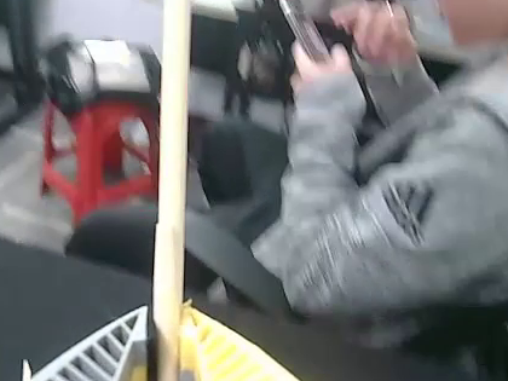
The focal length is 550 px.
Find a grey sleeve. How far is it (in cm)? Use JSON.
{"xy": [399, 241], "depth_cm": 55.0}
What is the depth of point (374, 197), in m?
0.579
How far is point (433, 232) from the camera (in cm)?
53.6
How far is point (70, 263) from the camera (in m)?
0.624
